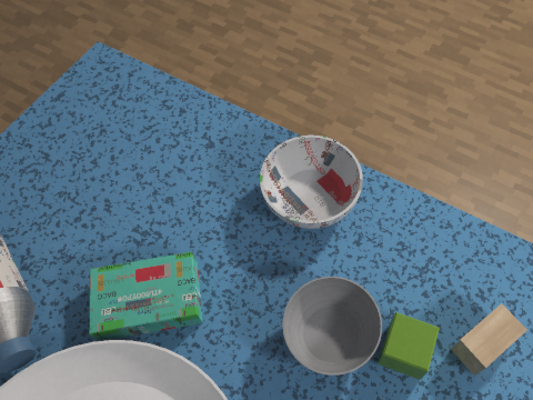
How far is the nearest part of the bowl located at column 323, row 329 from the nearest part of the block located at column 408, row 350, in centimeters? About 0.5 centimeters.
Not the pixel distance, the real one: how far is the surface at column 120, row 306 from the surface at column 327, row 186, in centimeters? About 22.3 centimeters.
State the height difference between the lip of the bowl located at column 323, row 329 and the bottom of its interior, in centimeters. About 3.3 centimeters.
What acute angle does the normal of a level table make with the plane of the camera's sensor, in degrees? About 61 degrees.
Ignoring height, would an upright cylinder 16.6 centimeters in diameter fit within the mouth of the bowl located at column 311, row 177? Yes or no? No.
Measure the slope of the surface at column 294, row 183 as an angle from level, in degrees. About 0 degrees.
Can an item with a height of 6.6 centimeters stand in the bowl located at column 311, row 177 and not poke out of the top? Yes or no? No.
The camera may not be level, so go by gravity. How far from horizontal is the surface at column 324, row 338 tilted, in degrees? About 0 degrees.
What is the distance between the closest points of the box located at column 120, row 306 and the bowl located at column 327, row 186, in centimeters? About 8.1 centimeters.
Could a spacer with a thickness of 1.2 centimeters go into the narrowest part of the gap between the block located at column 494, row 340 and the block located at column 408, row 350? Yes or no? Yes.
